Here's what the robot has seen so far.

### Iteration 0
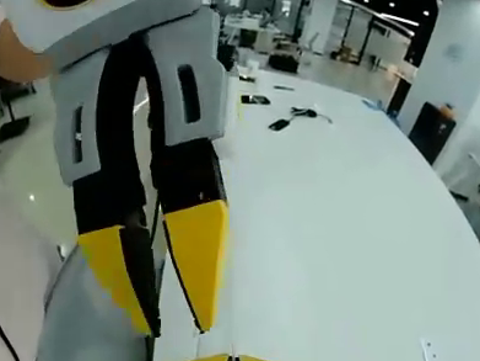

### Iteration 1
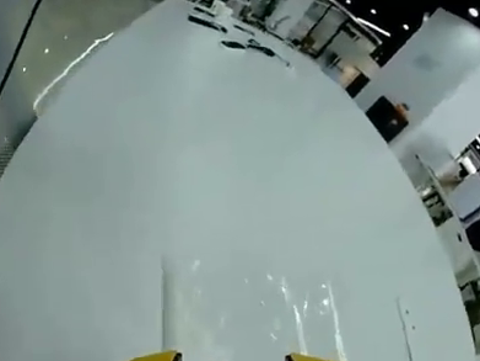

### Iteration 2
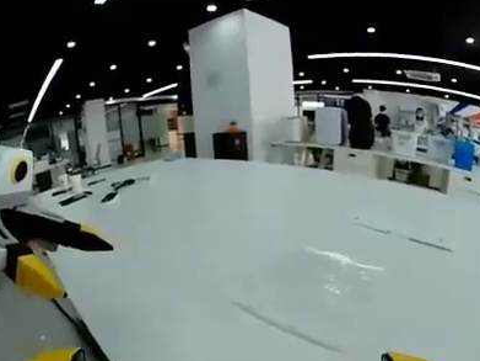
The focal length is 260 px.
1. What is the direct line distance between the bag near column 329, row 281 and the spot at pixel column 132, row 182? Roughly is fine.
106 cm.
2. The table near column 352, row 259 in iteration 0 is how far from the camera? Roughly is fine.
56 cm.
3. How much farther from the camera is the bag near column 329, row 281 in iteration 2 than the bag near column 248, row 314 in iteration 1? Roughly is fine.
16 cm.
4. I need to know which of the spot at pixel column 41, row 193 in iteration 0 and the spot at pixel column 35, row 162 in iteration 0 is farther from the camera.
The spot at pixel column 35, row 162 in iteration 0.
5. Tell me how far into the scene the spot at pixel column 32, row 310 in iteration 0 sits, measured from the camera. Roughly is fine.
20 cm.
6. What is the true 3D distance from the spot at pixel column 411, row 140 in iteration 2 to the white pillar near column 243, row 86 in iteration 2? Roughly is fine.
201 cm.
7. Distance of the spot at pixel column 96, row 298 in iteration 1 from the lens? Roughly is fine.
16 cm.
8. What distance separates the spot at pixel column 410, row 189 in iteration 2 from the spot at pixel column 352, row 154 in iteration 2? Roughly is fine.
161 cm.
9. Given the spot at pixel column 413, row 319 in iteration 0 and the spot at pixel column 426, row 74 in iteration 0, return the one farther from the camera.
The spot at pixel column 426, row 74 in iteration 0.
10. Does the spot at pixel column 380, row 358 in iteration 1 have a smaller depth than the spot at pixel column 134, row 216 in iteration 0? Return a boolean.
False
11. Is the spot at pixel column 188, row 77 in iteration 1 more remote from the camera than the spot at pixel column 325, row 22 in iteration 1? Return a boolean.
False
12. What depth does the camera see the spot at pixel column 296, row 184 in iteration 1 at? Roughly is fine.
40 cm.
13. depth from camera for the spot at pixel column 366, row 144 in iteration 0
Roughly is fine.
106 cm.
